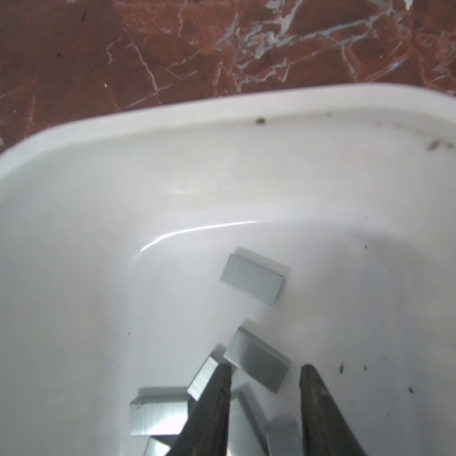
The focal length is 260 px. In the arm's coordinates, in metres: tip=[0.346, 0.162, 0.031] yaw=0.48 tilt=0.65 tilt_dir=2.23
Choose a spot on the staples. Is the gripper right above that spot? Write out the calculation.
Staples: pixel (257, 358)
Where the gripper would land: (263, 364)
Gap right in the image: about -0.004 m
Gap up in the image: about 0.002 m
Image right, in the arm's axes = (cos(yaw), sin(yaw)) = (cos(0.48), sin(0.48)) = (0.887, 0.462)
Image up, in the arm's axes = (-sin(yaw), cos(yaw)) = (-0.462, 0.887)
Move = gap right * image right + gap up * image up = -0.004 * (0.887, 0.462) + 0.002 * (-0.462, 0.887) = (-0.004, 0.000) m
New position = tip + move = (0.346, 0.162) + (-0.004, 0.000) = (0.342, 0.162) m
Length of the move = sqrt((-0.004)^2 + 0.000^2) = 0.004 m
Lined up (within 0.02 m)? 0.004 < 0.02, so yes
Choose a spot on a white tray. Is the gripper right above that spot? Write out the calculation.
White tray: pixel (143, 130)
Where the gripper would land: (263, 364)
Gap right in the image: about -0.022 m
Gap up in the image: about 0.068 m
Image right, in the arm's axes = (cos(yaw), sin(yaw)) = (cos(0.48), sin(0.48)) = (0.887, 0.462)
Image up, in the arm's axes = (-sin(yaw), cos(yaw)) = (-0.462, 0.887)
Move = gap right * image right + gap up * image up = -0.022 * (0.887, 0.462) + 0.068 * (-0.462, 0.887) = (-0.051, 0.050) m
New position = tip + move = (0.346, 0.162) + (-0.051, 0.050) = (0.295, 0.212) m
Length of the move = sqrt((-0.051)^2 + 0.050^2) = 0.071 m
Lined up (within 0.02 m)? 0.071 >= 0.02, so no
